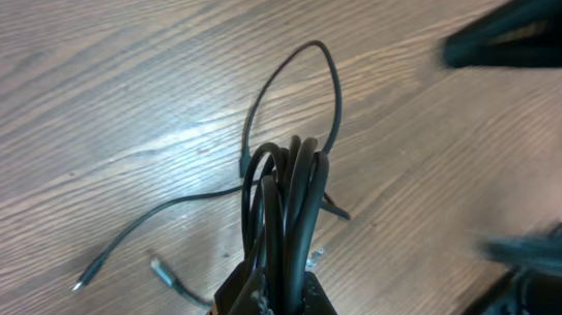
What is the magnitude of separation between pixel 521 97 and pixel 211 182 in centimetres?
51.2

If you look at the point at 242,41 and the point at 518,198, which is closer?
the point at 242,41

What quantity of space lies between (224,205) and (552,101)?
57.9 centimetres

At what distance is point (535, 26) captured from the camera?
0.159 meters

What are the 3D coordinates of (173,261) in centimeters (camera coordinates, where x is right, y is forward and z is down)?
(-10.7, 33.3, 10.4)

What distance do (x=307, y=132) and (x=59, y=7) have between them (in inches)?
11.20

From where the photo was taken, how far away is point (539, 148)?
53.0 cm

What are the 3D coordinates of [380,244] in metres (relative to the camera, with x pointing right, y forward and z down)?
(0.123, 0.409, 0.107)

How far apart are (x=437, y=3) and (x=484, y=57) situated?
0.403 meters

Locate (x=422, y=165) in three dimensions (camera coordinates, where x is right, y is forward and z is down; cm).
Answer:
(19.2, 44.8, 1.1)

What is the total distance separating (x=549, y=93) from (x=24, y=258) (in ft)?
2.489

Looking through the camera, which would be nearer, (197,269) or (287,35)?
(197,269)

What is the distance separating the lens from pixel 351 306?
38.4 cm

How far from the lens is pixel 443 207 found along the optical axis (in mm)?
449

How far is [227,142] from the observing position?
37.0cm

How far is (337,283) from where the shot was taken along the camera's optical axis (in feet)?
1.257

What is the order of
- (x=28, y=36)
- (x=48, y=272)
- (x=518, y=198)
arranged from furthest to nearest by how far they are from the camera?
(x=518, y=198), (x=28, y=36), (x=48, y=272)

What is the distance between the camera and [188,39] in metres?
0.376

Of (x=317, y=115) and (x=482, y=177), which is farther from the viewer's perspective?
(x=482, y=177)

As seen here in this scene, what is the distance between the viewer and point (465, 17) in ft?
1.715

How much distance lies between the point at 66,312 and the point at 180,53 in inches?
10.80

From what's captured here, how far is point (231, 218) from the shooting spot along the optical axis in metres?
0.357

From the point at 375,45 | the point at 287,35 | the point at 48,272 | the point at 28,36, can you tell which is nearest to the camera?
the point at 48,272
